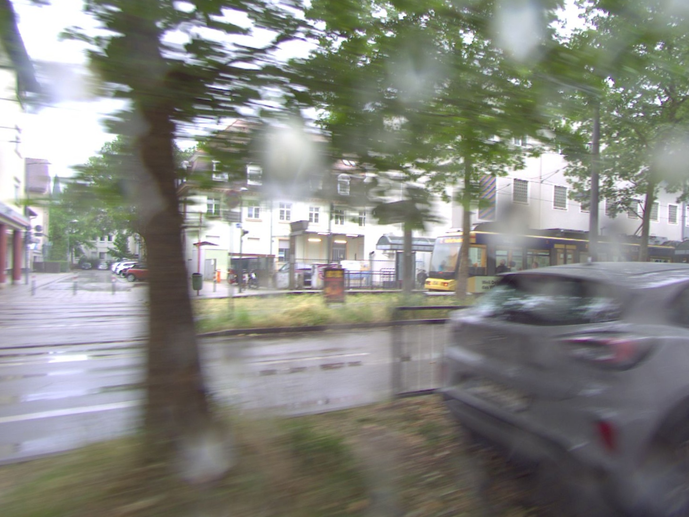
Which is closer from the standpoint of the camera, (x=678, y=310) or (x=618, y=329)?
(x=618, y=329)

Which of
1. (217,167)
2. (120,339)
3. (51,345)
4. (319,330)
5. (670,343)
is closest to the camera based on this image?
(670,343)

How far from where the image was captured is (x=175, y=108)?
2550 mm

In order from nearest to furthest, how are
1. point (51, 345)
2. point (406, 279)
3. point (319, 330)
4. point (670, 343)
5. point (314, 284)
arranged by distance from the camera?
point (670, 343) < point (51, 345) < point (319, 330) < point (406, 279) < point (314, 284)

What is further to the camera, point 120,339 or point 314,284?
point 314,284

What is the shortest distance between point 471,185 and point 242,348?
21745 mm

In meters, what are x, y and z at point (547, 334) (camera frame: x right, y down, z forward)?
(1.17, 0.42, 2.59)

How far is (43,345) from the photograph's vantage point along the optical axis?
8.43 m

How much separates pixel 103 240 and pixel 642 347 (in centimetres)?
316

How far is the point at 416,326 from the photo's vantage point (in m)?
12.3

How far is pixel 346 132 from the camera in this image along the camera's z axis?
10.3 feet

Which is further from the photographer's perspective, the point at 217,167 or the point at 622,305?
the point at 217,167

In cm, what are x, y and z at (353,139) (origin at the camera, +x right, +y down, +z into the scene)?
(8, -87, 355)

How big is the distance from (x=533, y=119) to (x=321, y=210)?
2024 millimetres

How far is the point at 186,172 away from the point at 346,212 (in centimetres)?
131

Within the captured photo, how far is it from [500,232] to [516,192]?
12.8 metres

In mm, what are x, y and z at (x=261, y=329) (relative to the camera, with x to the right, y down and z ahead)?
(-1785, 1487, 10192)

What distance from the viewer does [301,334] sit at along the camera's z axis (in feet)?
34.9

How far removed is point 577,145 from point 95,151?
3.70 metres

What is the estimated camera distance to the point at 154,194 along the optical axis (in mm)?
2752

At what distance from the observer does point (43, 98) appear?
97.9 inches

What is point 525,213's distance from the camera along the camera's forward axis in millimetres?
30717

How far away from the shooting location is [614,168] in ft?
57.9
